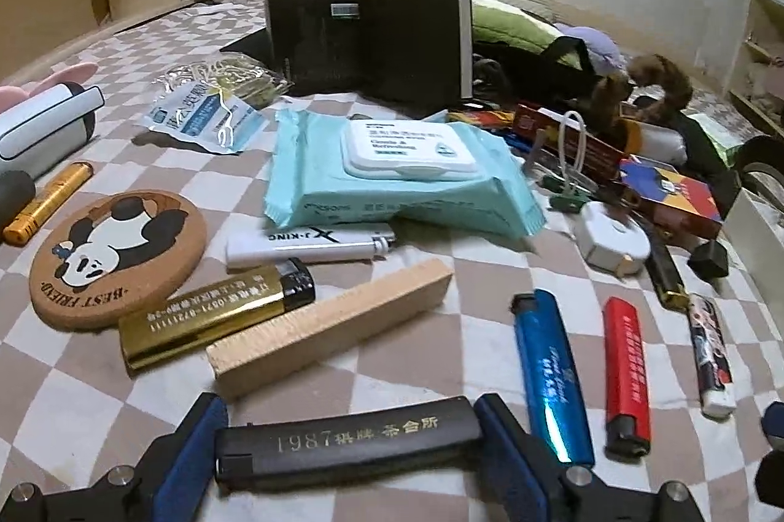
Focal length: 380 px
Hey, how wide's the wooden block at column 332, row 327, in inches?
0.8

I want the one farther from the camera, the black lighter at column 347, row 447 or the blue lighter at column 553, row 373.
blue lighter

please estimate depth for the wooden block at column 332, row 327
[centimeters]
12.3

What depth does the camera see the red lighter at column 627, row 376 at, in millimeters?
117

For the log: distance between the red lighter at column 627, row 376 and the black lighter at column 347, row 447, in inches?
4.4

